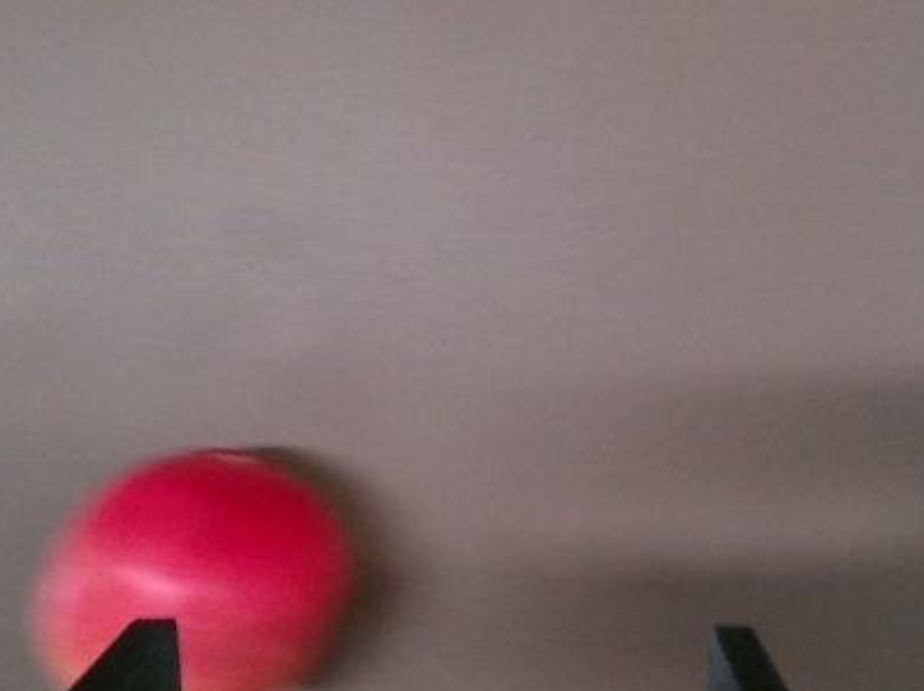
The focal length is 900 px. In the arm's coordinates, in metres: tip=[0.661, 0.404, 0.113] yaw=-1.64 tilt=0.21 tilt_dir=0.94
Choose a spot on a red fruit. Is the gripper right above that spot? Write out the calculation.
Red fruit: pixel (210, 541)
Going straight down, the gripper lands at: (538, 509)
Error right in the picture ≈ -0.076 m
Error up in the picture ≈ 0.003 m
Picture right, in the arm's axes = (cos(yaw), sin(yaw)) = (cos(-1.64), sin(-1.64)) = (-0.069, -0.998)
Picture up, in the arm's axes = (-sin(yaw), cos(yaw)) = (0.998, -0.069)
Move = error right × picture right + error up × picture up = -0.076 × (-0.069, -0.998) + 0.003 × (0.998, -0.069) = (0.008, 0.076) m
Goal = tip + move = (0.661, 0.404) + (0.008, 0.076) = (0.669, 0.480) m
Length of the move = √(0.008² + 0.076²) = 0.076 m
Lined up (within 0.02 m)? 0.076 ≥ 0.02, so no
